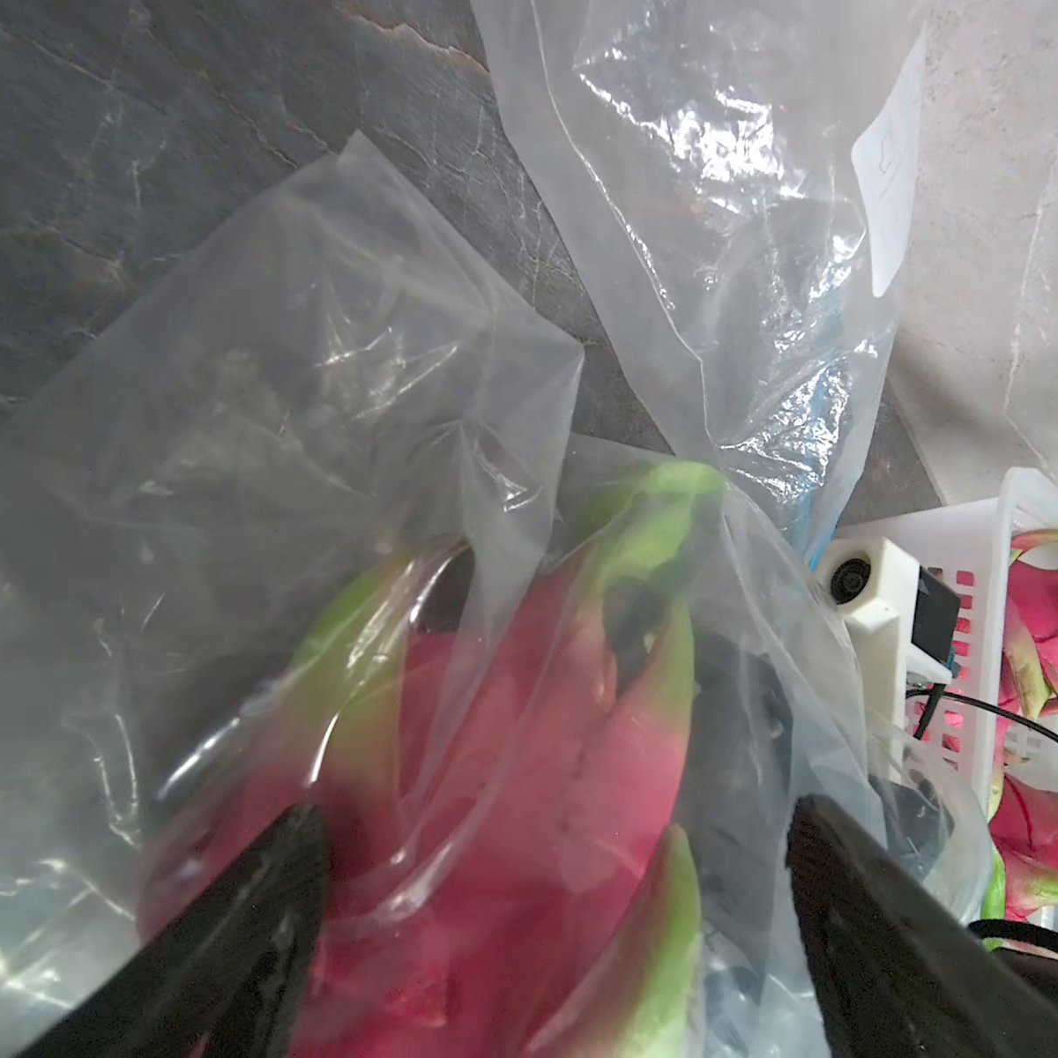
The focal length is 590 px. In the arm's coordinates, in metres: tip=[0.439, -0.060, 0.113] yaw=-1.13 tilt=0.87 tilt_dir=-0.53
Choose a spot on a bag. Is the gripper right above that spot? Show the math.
Bag: pixel (711, 130)
Where the gripper would land: (317, 694)
Gap right in the picture ≈ 0.080 m
Gap up in the picture ≈ 0.146 m
Picture right, in the arm's axes = (cos(yaw), sin(yaw)) = (cos(-1.13), sin(-1.13)) = (0.427, -0.904)
Picture up, in the arm's axes = (-sin(yaw), cos(yaw)) = (0.904, 0.427)
Move = gap right · picture right + gap up · picture up = 0.080 · (0.427, -0.904) + 0.146 · (0.904, 0.427) = (0.166, -0.010) m
New position = tip + move = (0.439, -0.060) + (0.166, -0.010) = (0.605, -0.070) m
Length of the move = √(0.166² + (-0.010)²) = 0.166 m
Lined up (within 0.02 m)? 0.166 ≥ 0.02, so no
